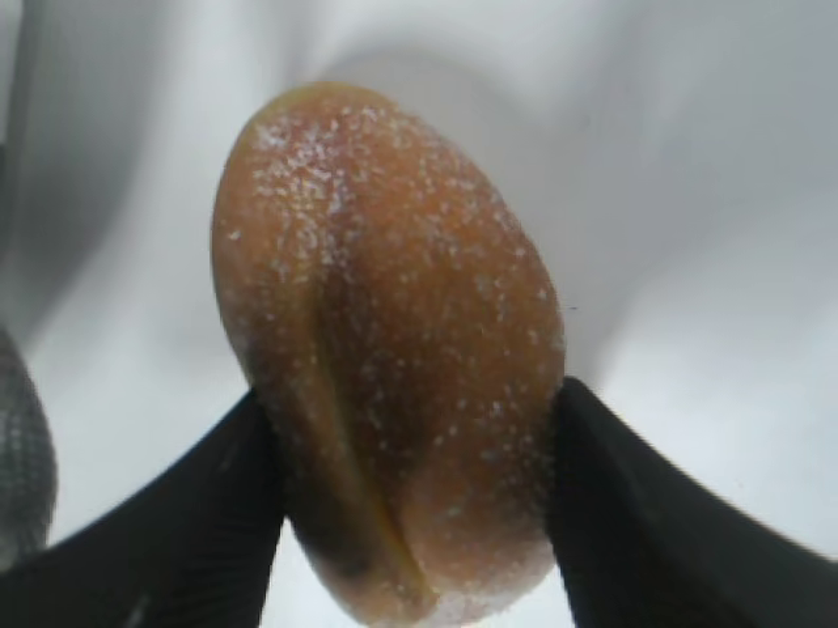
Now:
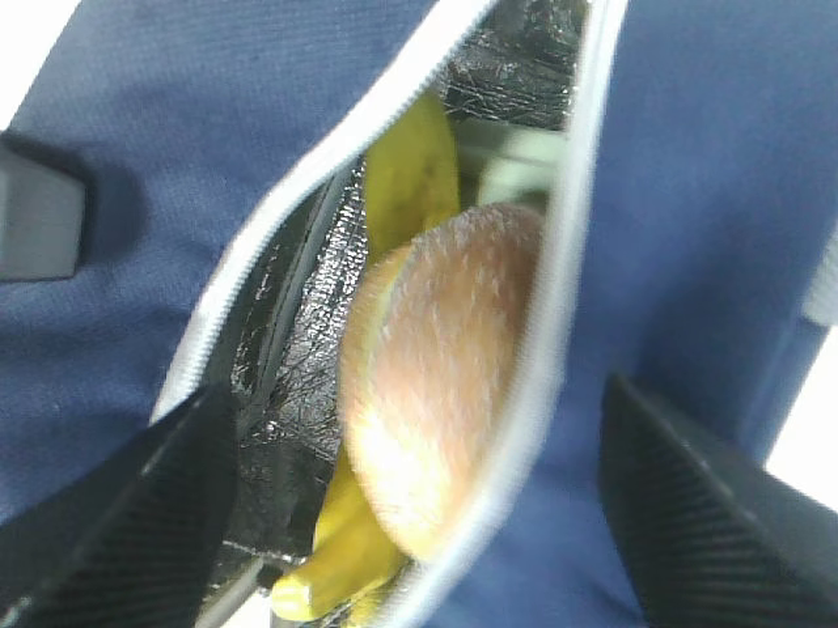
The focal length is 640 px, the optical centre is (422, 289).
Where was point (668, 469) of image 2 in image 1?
on the gripper
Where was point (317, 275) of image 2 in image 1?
out of view
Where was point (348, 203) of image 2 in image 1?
out of view
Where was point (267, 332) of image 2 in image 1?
out of view
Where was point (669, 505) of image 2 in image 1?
on the gripper
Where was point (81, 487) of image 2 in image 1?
on the gripper
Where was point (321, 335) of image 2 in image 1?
out of view
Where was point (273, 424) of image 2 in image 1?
out of view
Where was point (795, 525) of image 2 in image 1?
on the gripper
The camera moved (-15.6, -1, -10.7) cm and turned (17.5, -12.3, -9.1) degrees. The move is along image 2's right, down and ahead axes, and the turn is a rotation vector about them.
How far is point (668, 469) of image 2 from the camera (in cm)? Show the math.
Same point in image 1: it moves with the camera, so can't triangulate
Depth ~ 9.2 cm
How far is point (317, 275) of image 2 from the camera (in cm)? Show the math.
Same point in image 1: out of view, so can't triangulate
Depth ~ 33.3 cm
